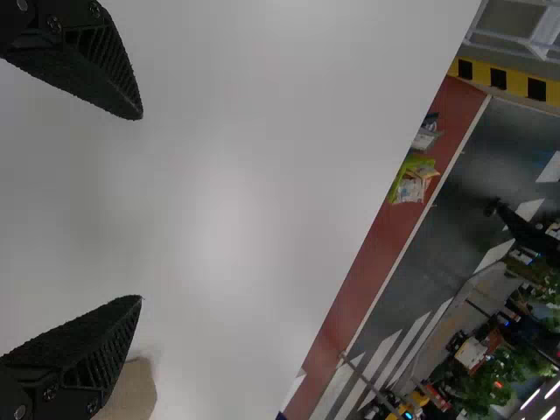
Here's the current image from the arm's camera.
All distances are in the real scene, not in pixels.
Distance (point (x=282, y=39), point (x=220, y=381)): 0.49 m
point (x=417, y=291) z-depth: 4.31 m
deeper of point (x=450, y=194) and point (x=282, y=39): point (x=450, y=194)
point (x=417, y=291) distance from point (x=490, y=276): 3.58 m
